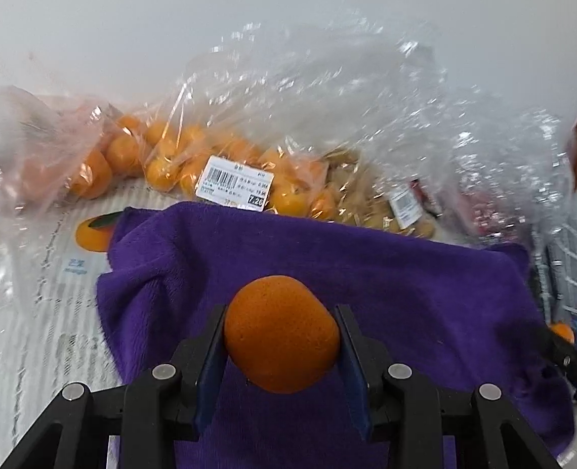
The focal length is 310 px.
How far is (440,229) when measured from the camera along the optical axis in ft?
0.920

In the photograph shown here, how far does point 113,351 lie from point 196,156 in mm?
167

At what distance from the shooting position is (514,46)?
0.949 feet

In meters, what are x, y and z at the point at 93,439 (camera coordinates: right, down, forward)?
(-0.047, 0.051, 0.053)

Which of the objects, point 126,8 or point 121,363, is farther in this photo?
point 126,8

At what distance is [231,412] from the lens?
0.481ft

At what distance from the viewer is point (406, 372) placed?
0.244ft

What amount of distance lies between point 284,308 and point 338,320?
22 mm

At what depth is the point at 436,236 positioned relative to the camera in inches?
10.97

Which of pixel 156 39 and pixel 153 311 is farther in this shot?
pixel 156 39

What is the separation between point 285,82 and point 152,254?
19.3cm

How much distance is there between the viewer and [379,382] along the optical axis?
7.2cm

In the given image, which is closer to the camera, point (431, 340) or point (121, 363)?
point (121, 363)

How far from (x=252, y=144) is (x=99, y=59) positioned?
7.44 inches

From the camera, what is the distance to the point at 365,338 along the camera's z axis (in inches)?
3.66

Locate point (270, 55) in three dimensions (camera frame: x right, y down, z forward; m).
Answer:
(-0.015, -0.158, 0.242)

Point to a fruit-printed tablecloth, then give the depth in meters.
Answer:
[33,287], 0.156 meters

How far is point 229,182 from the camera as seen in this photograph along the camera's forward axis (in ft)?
0.799

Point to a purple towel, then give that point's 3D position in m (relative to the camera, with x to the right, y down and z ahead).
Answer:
(412,287), at (0.104, 0.044, 0.244)
